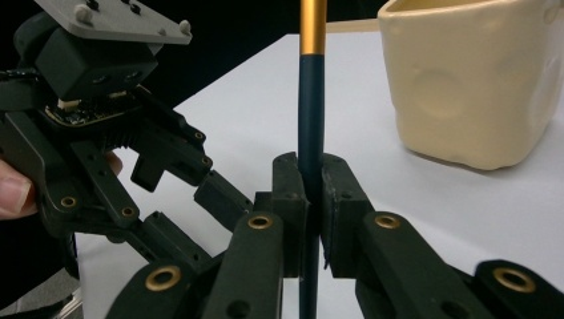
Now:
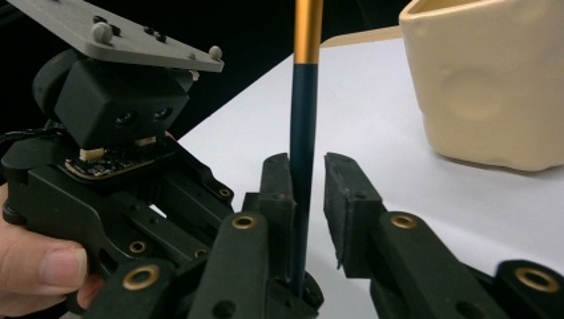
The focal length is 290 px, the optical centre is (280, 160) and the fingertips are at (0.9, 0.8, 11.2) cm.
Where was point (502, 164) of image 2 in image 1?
[461, 161]
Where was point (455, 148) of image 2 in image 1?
[422, 144]
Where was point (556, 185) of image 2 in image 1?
[505, 184]
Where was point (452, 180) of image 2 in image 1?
[419, 174]
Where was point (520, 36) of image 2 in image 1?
[481, 44]
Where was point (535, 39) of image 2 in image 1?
[493, 48]
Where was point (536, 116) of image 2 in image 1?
[491, 119]
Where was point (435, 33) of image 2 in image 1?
[408, 33]
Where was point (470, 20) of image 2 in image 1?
[439, 24]
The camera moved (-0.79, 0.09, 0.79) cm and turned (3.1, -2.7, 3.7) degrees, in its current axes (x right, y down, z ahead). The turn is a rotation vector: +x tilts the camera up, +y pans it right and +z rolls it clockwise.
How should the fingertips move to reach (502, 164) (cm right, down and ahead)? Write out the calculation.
Match in image 1: (461, 161)
Lens distortion: small
Without the rotation = (461, 161) rotated by (-3.1, 2.7, -3.7) degrees = (481, 164)
Parallax in x = 481 - 502 = -21 px
Pixels from centre = 481 - 280 = 201 px
Depth = (focal length * move right - pixels from centre * move ahead) / parallax = (290 * (-0.79) - 201 * 0.79) / (-21) = (-229.1 - 158.79) / (-21) = -387.89 / (-21) = 18.5 cm
Right of the camera = (x - centre x) * depth / focal length = (502 - 280) * 18.5 / 290 = 14.2 cm
Down from the camera = (y - centre y) * depth / focal length = (164 - 160) * 18.5 / 290 = 0.3 cm
From the fingertips = (right, down, depth) - fingertips = (14.2, 0.3, 18.5) - (0.9, 0.8, 11.2) = (13.3, -0.5, 7.3) cm
If I closed now, would that point be between the fingertips? no
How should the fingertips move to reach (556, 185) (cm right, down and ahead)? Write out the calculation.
Match in image 1: (505, 184)
Lens distortion: small
Without the rotation = (505, 184) rotated by (-3.1, 2.7, -3.7) degrees = (531, 185)
Parallax in x = 531 - 556 = -25 px
Pixels from centre = 531 - 280 = 251 px
Depth = (focal length * move right - pixels from centre * move ahead) / parallax = (290 * (-0.79) - 251 * 0.79) / (-25) = (-229.1 - 198.29) / (-25) = -427.39 / (-25) = 17.1 cm
Right of the camera = (x - centre x) * depth / focal length = (556 - 280) * 17.1 / 290 = 16.3 cm
Down from the camera = (y - centre y) * depth / focal length = (185 - 160) * 17.1 / 290 = 1.5 cm
From the fingertips = (right, down, depth) - fingertips = (16.3, 1.5, 17.1) - (0.9, 0.8, 11.2) = (15.4, 0.7, 5.9) cm
If I closed now, would that point be between the fingertips? no
